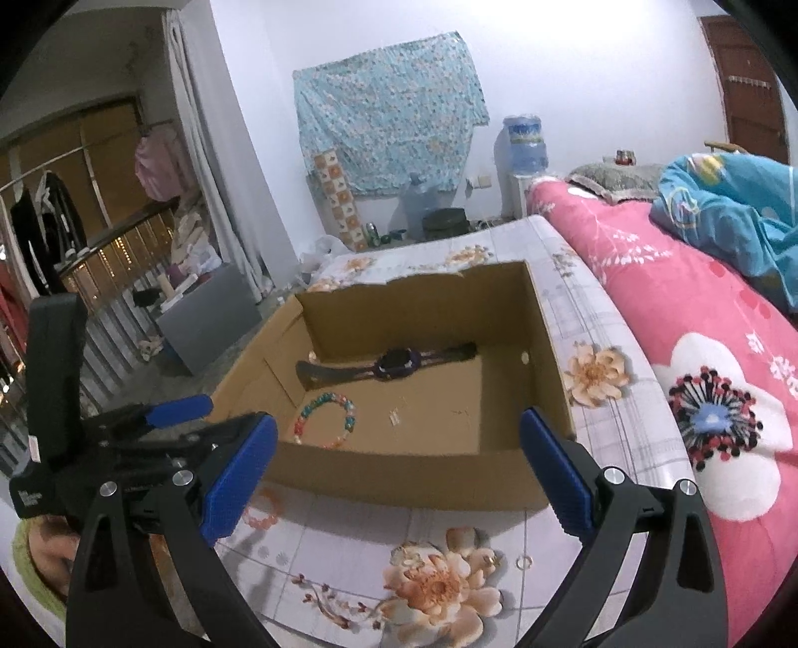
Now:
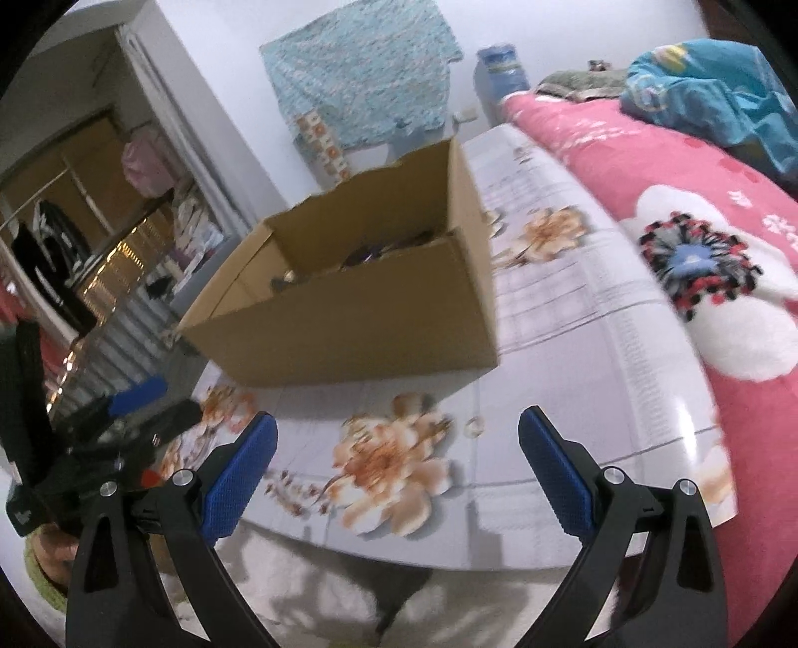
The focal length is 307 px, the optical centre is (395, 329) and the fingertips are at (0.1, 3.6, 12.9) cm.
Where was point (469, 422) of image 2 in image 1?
[519, 559]
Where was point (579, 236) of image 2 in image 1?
[623, 385]
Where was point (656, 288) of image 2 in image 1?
[682, 446]
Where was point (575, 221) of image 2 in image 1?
[619, 366]
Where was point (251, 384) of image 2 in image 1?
[274, 480]
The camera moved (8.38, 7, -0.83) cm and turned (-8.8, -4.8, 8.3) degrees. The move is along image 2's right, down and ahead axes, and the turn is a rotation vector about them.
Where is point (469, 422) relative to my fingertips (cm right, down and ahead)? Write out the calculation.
Same point in image 1: (519, 559)
Lens distortion: too large to triangulate
Depth by eye ~ 19.7 cm
Right of the camera ~ 5.0 cm
Down from the camera ~ 6.3 cm
Offset = (right, down, depth) - fingertips = (5.0, 6.3, 19.7) - (0.1, 3.6, 12.9) = (4.9, 2.7, 6.8) cm
Is that point where the fingertips would close? no
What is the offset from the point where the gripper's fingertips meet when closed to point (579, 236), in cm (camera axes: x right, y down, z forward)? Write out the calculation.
Same point in image 1: (623, 385)
Lens distortion: too large to triangulate
Depth by eye ~ 23.5 cm
Right of the camera ~ 16.9 cm
Down from the camera ~ -8.5 cm
Offset = (right, down, depth) - fingertips = (16.9, -8.5, 23.5) - (0.1, 3.6, 12.9) = (16.8, -12.1, 10.6) cm
Is that point where the fingertips would close? no
